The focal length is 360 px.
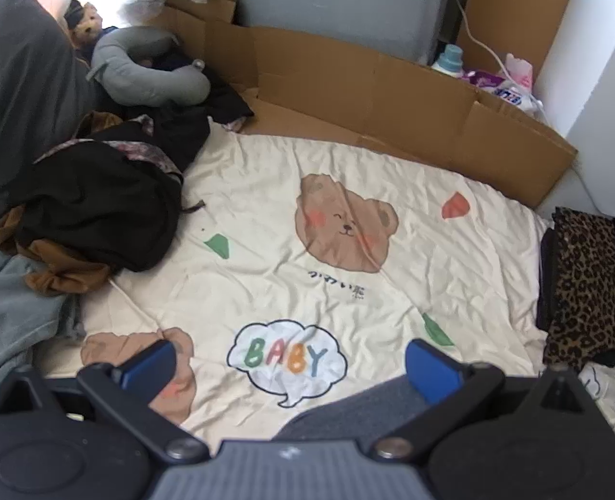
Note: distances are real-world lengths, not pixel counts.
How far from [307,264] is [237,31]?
0.562m

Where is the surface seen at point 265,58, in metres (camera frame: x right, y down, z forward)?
(-0.094, -0.450, 0.748)

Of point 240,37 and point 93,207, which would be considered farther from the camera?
point 240,37

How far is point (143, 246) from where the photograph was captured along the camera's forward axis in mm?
557

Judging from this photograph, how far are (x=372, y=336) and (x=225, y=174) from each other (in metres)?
0.414

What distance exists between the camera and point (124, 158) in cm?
54.0

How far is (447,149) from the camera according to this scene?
701mm

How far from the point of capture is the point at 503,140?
0.592 metres

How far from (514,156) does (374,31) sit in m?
0.379

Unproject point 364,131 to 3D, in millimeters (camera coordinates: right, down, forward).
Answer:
(135, -276, 787)

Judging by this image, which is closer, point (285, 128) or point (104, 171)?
point (104, 171)

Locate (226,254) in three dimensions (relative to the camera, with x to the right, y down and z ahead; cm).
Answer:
(-13.9, 0.8, 60.1)

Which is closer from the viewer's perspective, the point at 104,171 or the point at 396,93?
the point at 104,171

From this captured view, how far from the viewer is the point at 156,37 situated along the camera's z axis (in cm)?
69.8

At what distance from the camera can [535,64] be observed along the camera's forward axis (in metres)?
0.703

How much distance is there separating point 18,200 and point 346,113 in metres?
0.716

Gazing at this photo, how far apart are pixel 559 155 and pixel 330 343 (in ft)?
1.807

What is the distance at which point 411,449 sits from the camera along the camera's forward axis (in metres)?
0.059

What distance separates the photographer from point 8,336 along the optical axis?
1.310 feet

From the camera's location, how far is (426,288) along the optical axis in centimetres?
58.6

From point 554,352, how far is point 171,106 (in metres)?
0.877
